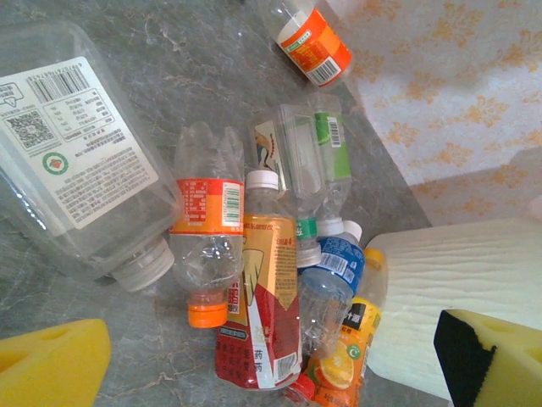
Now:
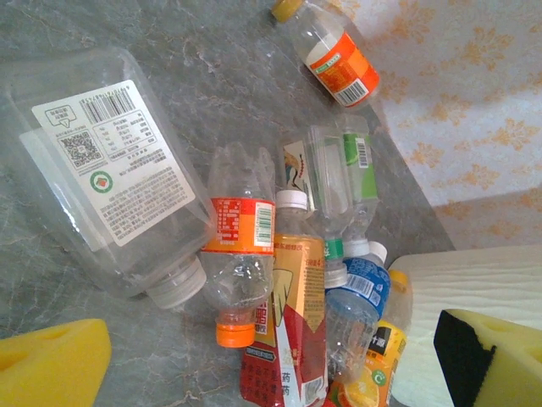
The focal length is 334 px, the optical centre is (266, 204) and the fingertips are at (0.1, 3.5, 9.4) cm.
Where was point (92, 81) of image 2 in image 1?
[40, 58]
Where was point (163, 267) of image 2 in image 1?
[126, 249]
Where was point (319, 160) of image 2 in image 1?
[290, 140]
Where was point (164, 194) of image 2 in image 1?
[125, 175]
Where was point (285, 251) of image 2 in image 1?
[256, 231]
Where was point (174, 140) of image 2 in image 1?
[135, 120]
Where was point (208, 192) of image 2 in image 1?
[174, 173]
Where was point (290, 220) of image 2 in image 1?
[262, 201]
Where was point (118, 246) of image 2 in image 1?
[77, 229]
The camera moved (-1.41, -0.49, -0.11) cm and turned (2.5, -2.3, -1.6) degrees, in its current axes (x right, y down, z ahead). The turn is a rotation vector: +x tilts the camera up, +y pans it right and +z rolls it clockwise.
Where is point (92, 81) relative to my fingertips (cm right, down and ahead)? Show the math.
In image 1: (40, 58)
Lens distortion: small
With the camera's turn undone = (40, 58) rotated by (-2.5, 2.3, 1.6) degrees = (67, 73)
Disparity in x = 67 - 92 = -25 px
Pixels from centre = 67 - 266 = -199 px
Depth = (focal length * move right - pixels from centre * move ahead) / disparity = (334 * (-1.41) - (-199) * (-0.11)) / (-25) = (-470.94 - 21.89) / (-25) = -492.83 / (-25) = 19.7 cm
Right of the camera = (x - centre x) * depth / focal length = (92 - 266) * 19.7 / 334 = -10.3 cm
Down from the camera = (y - centre y) * depth / focal length = (81 - 204) * 19.7 / 334 = -7.3 cm
Offset = (right, down, depth) - fingertips = (-10.3, -7.3, 19.7) - (0.1, 3.5, 9.4) = (-10.4, -10.8, 10.3) cm
Between the fingers? no
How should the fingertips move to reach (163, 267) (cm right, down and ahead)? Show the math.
In image 1: (126, 249)
Lens distortion: small
With the camera's turn undone = (126, 249) rotated by (-2.5, 2.3, 1.6) degrees = (139, 259)
Disparity in x = 139 - 163 = -24 px
Pixels from centre = 139 - 266 = -127 px
Depth = (focal length * move right - pixels from centre * move ahead) / disparity = (334 * (-1.41) - (-127) * (-0.11)) / (-24) = (-470.94 - 13.97) / (-24) = -484.91 / (-24) = 20.2 cm
Right of the camera = (x - centre x) * depth / focal length = (163 - 266) * 20.2 / 334 = -6.2 cm
Down from the camera = (y - centre y) * depth / focal length = (267 - 204) * 20.2 / 334 = 3.8 cm
Offset = (right, down, depth) - fingertips = (-6.2, 3.8, 20.2) - (0.1, 3.5, 9.4) = (-6.3, 0.3, 10.8) cm
Between the fingers? no
